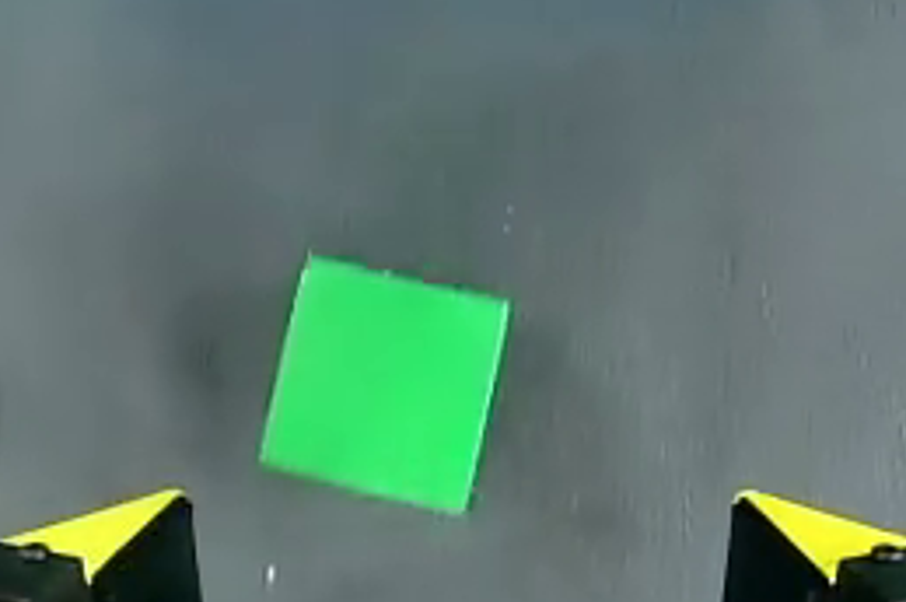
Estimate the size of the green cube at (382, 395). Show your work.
Real size ≈ 2.9 cm
Opposite edges: (361, 490), (409, 281)
Size in the image = √((409 − 361)² + (490 − 281)²) = 214 px
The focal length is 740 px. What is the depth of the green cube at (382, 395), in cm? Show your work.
Distance from the camera = focal length × real size ÷ size in the image = 740 × 2.9 ÷ 214 = 10.0 cm
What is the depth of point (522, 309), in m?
0.124
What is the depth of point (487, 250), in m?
0.127
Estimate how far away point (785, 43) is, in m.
0.135
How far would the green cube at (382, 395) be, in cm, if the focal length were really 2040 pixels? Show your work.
Distance from the camera = focal length × real size ÷ size in the image = 2040 × 2.9 ÷ 214 = 27.6 cm
